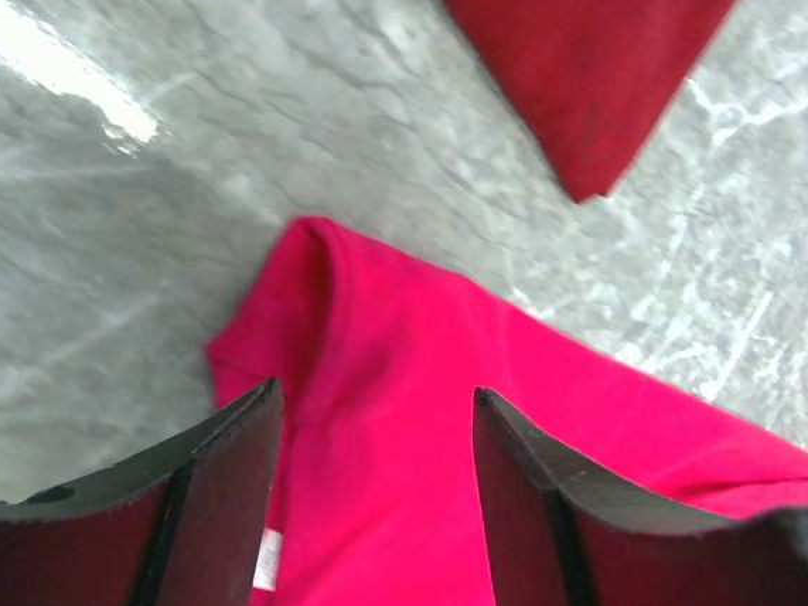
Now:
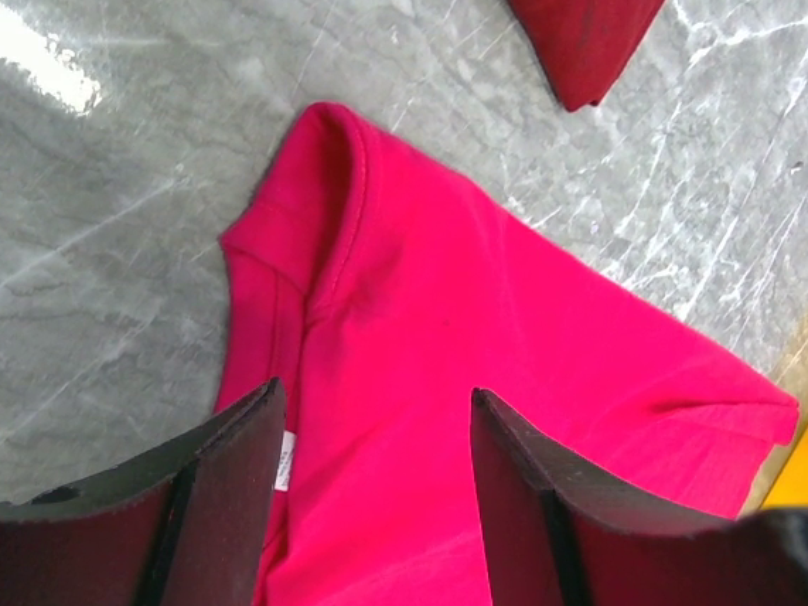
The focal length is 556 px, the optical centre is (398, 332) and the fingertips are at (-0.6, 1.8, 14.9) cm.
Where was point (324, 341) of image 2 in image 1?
[312, 442]
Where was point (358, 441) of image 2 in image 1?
[351, 538]
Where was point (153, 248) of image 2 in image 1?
[137, 359]
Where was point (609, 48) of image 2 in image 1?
[617, 142]
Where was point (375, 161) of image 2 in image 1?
[359, 268]
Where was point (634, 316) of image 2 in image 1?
[653, 398]
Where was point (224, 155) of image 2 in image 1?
[210, 267]
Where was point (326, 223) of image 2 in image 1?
[311, 328]
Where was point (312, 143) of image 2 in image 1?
[296, 253]
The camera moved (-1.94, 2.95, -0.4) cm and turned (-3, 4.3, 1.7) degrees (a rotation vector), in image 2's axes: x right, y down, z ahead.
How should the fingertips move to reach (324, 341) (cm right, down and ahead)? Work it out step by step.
In image 1: (312, 442)
Lens distortion: small
Corrected for the turn = (312, 442) rotated by (3, -4.3, -1.7) degrees = (273, 416)
Disparity in y = 416 - 341 = 75 px
Pixels from centre = 416 - 332 = 84 px
Depth = (focal length * move down - pixels from centre * move ahead) / disparity = (556 * 2.95 - 84 * (-0.4)) / 75 = (1640.2 - (-33.6)) / 75 = 1673.8 / 75 = 22.3 cm
Right of the camera = (x - centre x) * depth / focal length = (324 - 398) * 22.3 / 556 = -3.0 cm
Down from the camera = (y - centre y) * depth / focal length = (341 - 332) * 22.3 / 556 = 0.4 cm
Offset = (right, down, depth) - fingertips = (-3.0, 0.4, 22.3) - (-0.6, 1.8, 14.9) = (-2.4, -1.4, 7.4) cm
If I closed now, would that point be between the fingertips? no
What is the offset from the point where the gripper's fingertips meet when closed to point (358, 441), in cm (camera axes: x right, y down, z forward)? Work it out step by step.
In image 1: (351, 538)
Lens distortion: small
Corrected for the turn = (351, 538) rotated by (3, -4.3, -1.7) degrees = (316, 509)
Disparity in y = 509 - 441 = 68 px
Pixels from centre = 509 - 332 = 177 px
Depth = (focal length * move down - pixels from centre * move ahead) / disparity = (556 * 2.95 - 177 * (-0.4)) / 68 = (1640.2 - (-70.8)) / 68 = 1711 / 68 = 25.2 cm
Right of the camera = (x - centre x) * depth / focal length = (358 - 398) * 25.2 / 556 = -1.8 cm
Down from the camera = (y - centre y) * depth / focal length = (441 - 332) * 25.2 / 556 = 4.9 cm
Offset = (right, down, depth) - fingertips = (-1.8, 4.9, 25.2) - (-0.6, 1.8, 14.9) = (-1.2, 3.1, 10.3) cm
If I closed now, would that point be between the fingertips? no
